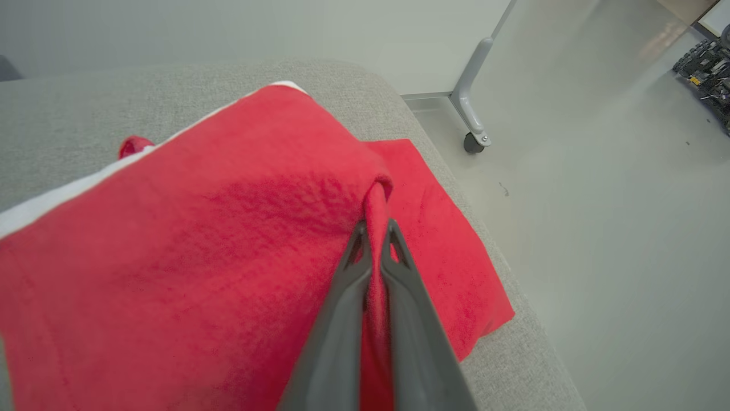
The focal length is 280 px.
Would you say the grey table at (x=68, y=108) lies more than 0.49 m from where the camera is? Reply YES or NO. NO
How far back from the lens is the spot at (x=466, y=282)? Roughly is fine. ~0.20 m
what is distance of the spot at (x=432, y=257) to the camera
Roughly is fine. ~0.20 m
depth from camera for the spot at (x=473, y=275)
Roughly is fine. ~0.20 m
From the camera's point of view, is the spot at (x=630, y=319) or the spot at (x=518, y=328) farther away? The spot at (x=630, y=319)
what depth is the spot at (x=482, y=373) at
Roughly is fine. ~0.19 m
What is the distance between the camera and the spot at (x=477, y=361)? Roughly is fine. ~0.20 m
